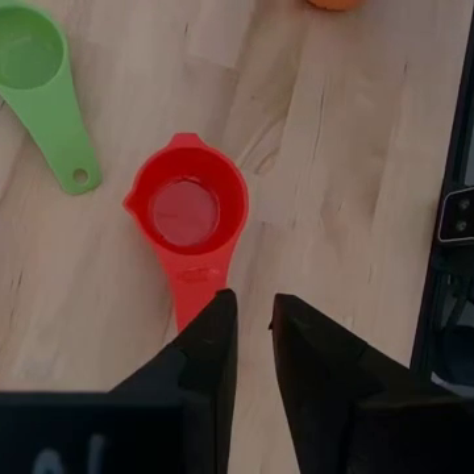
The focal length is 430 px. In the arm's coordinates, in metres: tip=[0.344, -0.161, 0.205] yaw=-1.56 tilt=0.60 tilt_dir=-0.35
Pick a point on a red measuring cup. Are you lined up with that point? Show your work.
Red measuring cup: at (186, 203)
Where the gripper would land, going straight down: (170, 327)
Offset right in the picture ≈ 0.008 m
Offset up in the picture ≈ 0.090 m
Picture right, in the arm's axes = (cos(yaw), sin(yaw)) = (cos(-1.56), sin(-1.56)) = (0.011, -1.000)
Picture up, in the arm's axes = (-sin(yaw), cos(yaw)) = (1.000, 0.011)
Move = offset right * picture right + offset up * picture up = 0.008 * (0.011, -1.000) + 0.090 * (1.000, 0.011) = (0.090, -0.007) m
New position = tip + move = (0.344, -0.161) + (0.090, -0.007) = (0.434, -0.168) m
Length of the move = sqrt(0.090^2 + (-0.007)^2) = 0.090 m
Lined up (within 0.02 m)? 0.090 >= 0.02, so no
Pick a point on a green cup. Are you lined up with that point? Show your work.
Green cup: at (19, 57)
Where the gripper would land, going straight down: (170, 327)
Offset right in the picture ≈ -0.115 m
Offset up in the picture ≈ 0.189 m
Picture right, in the arm's axes = (cos(yaw), sin(yaw)) = (cos(-1.56), sin(-1.56)) = (0.011, -1.000)
Picture up, in the arm's axes = (-sin(yaw), cos(yaw)) = (1.000, 0.011)
Move = offset right * picture right + offset up * picture up = -0.115 * (0.011, -1.000) + 0.189 * (1.000, 0.011) = (0.188, 0.117) m
New position = tip + move = (0.344, -0.161) + (0.188, 0.117) = (0.532, -0.044) m
Length of the move = sqrt(0.188^2 + 0.117^2) = 0.221 m
Lined up (within 0.02 m)? 0.221 >= 0.02, so no
